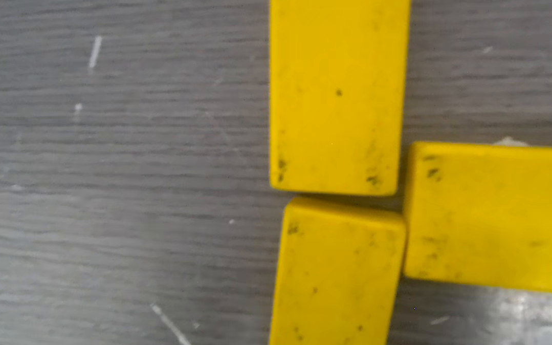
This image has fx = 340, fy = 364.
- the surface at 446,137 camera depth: 85 mm
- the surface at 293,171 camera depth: 78 mm
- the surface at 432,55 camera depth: 84 mm
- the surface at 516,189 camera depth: 71 mm
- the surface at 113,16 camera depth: 99 mm
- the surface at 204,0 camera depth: 93 mm
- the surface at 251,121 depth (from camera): 94 mm
